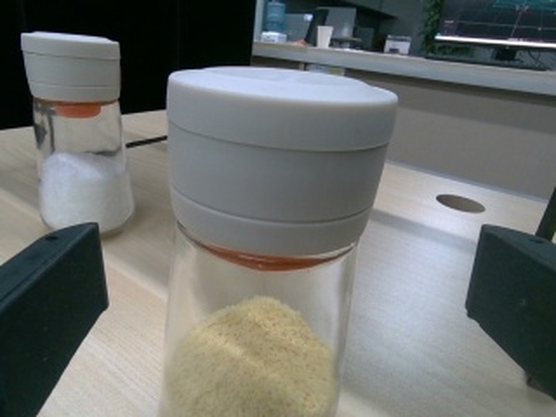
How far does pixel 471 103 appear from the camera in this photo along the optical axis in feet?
4.904

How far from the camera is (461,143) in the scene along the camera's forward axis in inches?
61.21

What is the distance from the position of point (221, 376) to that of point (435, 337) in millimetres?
162

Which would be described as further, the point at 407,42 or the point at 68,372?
the point at 407,42

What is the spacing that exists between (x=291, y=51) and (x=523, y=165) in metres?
1.157

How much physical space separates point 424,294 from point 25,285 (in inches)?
9.74

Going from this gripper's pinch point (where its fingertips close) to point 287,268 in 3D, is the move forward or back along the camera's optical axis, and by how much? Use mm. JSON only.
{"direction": "back", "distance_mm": 20}

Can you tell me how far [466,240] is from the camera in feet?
1.128

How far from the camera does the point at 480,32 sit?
184.9 cm

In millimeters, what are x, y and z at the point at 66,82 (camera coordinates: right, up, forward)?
(-132, 79, 227)

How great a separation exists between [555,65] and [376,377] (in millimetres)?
2211

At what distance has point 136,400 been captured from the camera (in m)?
0.162

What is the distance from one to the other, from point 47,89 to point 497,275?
10.07 inches

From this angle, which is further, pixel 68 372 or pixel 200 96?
pixel 68 372

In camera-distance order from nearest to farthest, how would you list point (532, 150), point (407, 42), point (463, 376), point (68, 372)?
point (68, 372) → point (463, 376) → point (532, 150) → point (407, 42)

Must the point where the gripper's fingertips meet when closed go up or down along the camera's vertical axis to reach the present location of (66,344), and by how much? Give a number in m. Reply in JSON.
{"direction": "down", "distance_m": 0.021}

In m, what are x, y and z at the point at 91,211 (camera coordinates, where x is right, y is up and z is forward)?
(-0.135, -0.002, 0.264)

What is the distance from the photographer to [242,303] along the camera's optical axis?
9.5 cm

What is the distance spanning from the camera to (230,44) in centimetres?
141.5

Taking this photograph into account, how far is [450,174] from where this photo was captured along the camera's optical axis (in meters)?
1.612

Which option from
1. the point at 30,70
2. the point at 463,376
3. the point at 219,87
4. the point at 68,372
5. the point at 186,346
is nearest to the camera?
the point at 219,87

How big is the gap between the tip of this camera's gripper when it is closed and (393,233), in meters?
0.247

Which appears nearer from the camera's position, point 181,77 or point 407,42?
point 181,77

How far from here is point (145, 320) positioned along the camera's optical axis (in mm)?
206

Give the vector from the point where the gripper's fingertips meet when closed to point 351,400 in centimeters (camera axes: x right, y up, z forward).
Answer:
(3.3, -8.2, 6.4)

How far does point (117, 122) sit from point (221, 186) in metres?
0.215

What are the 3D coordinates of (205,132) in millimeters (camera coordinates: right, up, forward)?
(-16, 17, 82)
